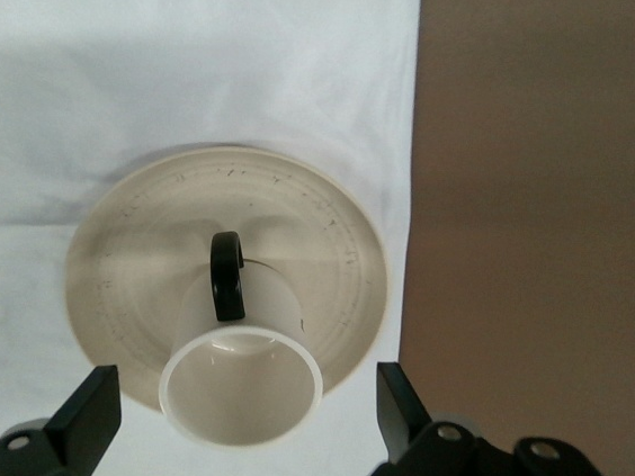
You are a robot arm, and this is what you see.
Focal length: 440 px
Is the gray plate @ (x=140, y=245) within 0.041 meters of the gripper's line of approach?
(a) Yes
(b) No
b
How far must the jaws travel forward to reach the level of the gray plate @ (x=140, y=245)?
(a) 0.150 meters
(b) 0.081 meters
a
